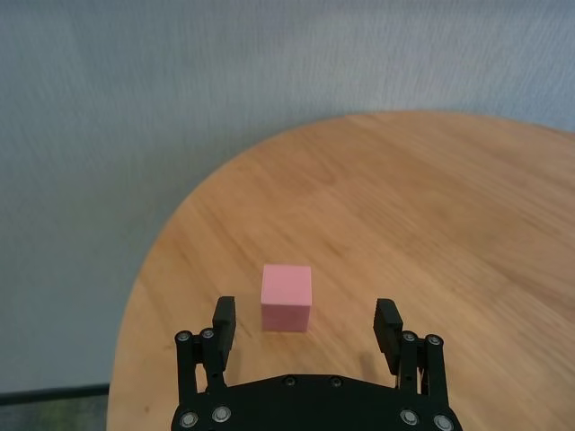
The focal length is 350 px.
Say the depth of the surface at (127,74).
Depth: 40.7cm.
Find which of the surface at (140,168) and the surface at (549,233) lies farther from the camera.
The surface at (140,168) is further away.
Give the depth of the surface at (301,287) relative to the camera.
About 21.5cm.
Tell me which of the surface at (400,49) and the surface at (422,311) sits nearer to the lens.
The surface at (422,311) sits closer.
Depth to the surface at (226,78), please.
Depth: 42.3cm.
